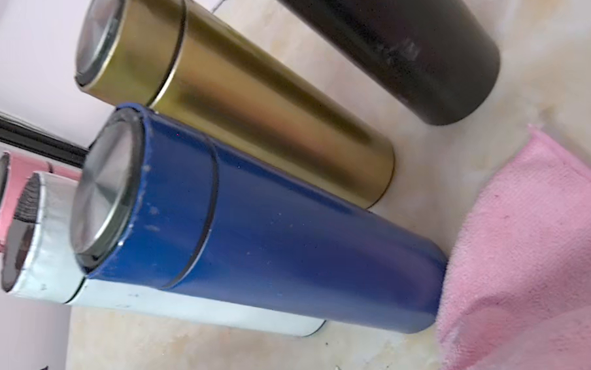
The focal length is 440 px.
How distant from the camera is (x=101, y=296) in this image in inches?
9.22

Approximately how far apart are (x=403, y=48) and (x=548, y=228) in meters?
0.12

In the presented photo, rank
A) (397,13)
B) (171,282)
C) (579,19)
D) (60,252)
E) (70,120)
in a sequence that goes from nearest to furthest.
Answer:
(171,282) → (60,252) → (397,13) → (579,19) → (70,120)

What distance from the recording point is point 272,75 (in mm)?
265

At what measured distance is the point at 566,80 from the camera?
28.2 cm

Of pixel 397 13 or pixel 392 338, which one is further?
pixel 392 338

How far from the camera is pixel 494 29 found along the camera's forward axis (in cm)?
32.7

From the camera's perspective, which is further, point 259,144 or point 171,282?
point 259,144

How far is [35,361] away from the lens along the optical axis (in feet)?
2.38

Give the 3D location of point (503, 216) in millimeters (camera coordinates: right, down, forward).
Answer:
(121, 19, 262)

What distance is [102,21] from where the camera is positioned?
215 millimetres

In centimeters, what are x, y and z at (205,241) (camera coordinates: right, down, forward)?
(-3.4, 2.0, 16.1)

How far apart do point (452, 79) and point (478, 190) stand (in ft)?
0.22

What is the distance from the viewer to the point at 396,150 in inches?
13.93

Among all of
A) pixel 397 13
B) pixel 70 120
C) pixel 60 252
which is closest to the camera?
pixel 60 252

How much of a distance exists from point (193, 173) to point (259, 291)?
0.06 metres

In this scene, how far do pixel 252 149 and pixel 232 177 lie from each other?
9.7cm

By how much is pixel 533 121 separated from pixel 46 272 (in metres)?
0.29

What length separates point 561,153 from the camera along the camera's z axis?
10.38 inches

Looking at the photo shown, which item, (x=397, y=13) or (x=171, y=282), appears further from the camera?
(x=397, y=13)

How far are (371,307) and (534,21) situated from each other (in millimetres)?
208

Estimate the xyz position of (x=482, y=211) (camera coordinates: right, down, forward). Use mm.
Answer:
(111, 16, 267)

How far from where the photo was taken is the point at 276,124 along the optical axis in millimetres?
268
